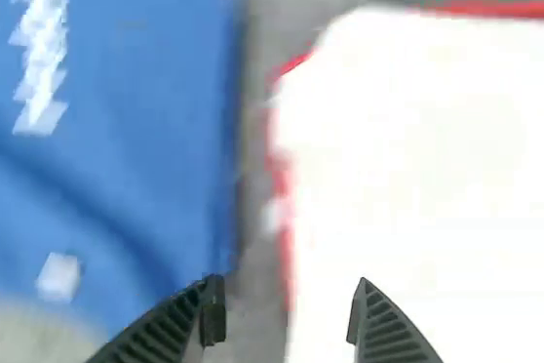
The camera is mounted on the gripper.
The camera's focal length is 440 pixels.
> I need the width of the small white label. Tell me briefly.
roughly 0.021 meters
